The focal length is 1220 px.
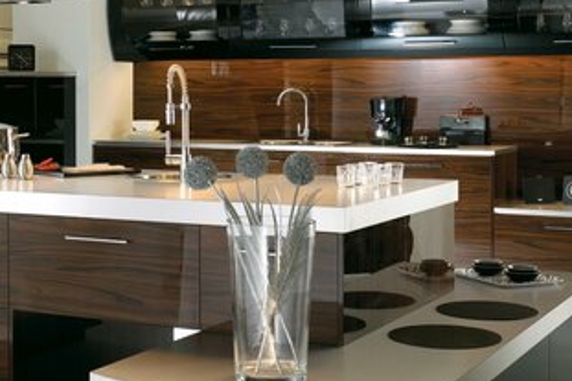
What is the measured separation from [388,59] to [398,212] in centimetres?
459

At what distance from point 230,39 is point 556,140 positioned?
2.46 meters

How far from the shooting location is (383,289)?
4.48m

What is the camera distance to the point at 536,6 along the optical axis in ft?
26.2

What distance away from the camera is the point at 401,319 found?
449cm

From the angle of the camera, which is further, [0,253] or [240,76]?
[240,76]

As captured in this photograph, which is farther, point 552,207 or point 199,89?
point 199,89

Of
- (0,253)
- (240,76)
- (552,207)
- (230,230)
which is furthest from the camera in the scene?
(240,76)

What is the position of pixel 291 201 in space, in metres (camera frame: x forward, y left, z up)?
(4.19, -0.02, -0.04)

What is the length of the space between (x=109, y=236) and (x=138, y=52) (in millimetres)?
5122

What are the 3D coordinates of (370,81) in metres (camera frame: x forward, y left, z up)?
(8.98, -0.62, 0.79)

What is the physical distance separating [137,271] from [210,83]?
209 inches

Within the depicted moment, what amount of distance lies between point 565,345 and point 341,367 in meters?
1.65

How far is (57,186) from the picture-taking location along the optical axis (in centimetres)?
471

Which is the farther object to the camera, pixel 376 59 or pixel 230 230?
pixel 376 59

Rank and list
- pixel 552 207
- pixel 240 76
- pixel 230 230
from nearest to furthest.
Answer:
pixel 230 230
pixel 552 207
pixel 240 76

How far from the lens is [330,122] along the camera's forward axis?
9.16 m

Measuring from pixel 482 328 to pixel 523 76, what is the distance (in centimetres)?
441

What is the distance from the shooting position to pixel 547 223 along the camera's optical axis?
7826 millimetres

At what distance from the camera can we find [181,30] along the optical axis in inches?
360

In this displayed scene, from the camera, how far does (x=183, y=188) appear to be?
462cm

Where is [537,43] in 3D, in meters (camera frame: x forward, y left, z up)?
(8.07, -1.65, 0.96)

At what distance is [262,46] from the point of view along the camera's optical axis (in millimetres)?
8941
